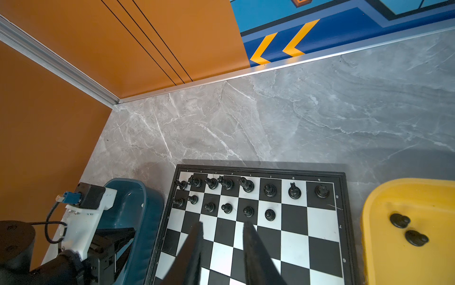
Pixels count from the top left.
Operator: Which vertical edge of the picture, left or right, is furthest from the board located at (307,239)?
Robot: Left.
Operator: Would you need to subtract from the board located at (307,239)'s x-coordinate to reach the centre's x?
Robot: Yes.
